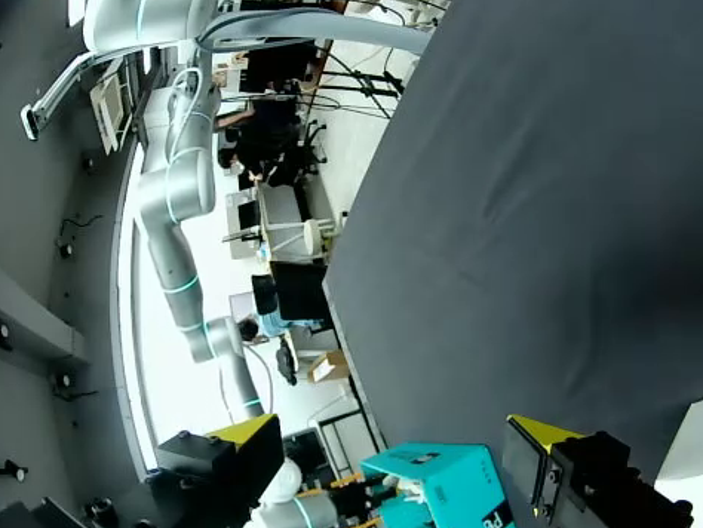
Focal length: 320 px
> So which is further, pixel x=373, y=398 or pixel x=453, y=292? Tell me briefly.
Depth comparison of pixel x=373, y=398 and pixel x=453, y=292: the farther is pixel x=373, y=398.
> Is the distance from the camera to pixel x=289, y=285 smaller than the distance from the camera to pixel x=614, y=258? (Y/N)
N.
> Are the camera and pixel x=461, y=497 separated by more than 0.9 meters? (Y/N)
N.
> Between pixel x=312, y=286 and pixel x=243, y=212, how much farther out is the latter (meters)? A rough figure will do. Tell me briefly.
How much farther pixel x=243, y=212 is than pixel x=312, y=286 from the camera: 1.37 meters.
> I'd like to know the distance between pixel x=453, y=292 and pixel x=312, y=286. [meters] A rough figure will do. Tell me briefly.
Pixel x=453, y=292 and pixel x=312, y=286 are 1.79 meters apart.
